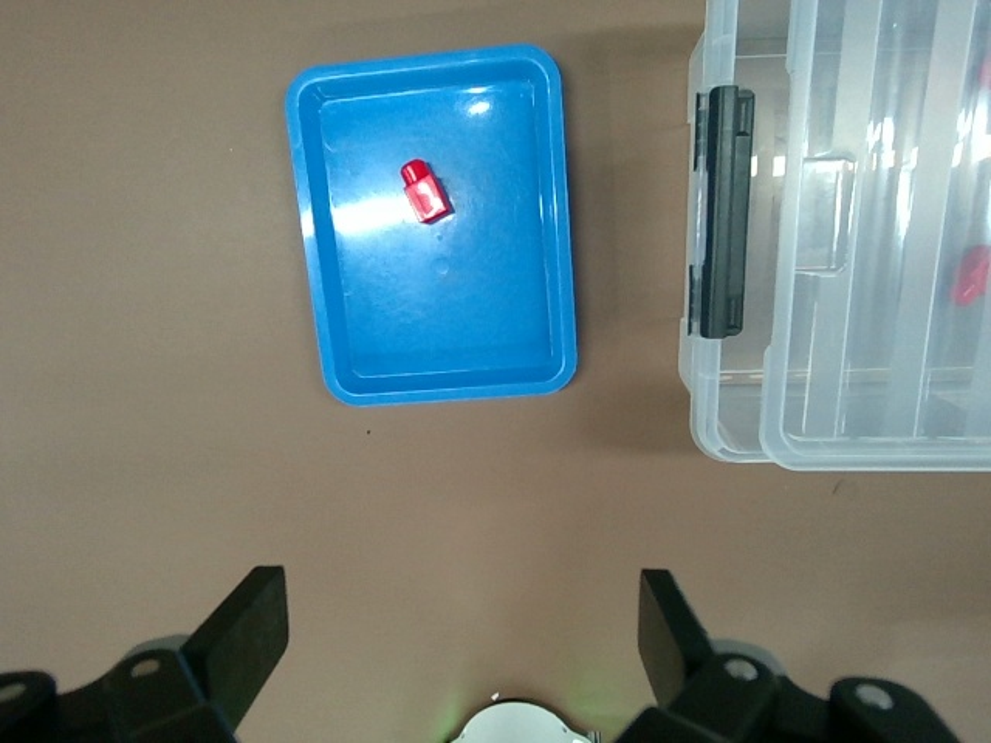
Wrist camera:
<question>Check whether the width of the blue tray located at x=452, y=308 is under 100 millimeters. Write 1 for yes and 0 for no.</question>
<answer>0</answer>
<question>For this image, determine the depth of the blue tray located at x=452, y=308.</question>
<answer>628 millimeters</answer>
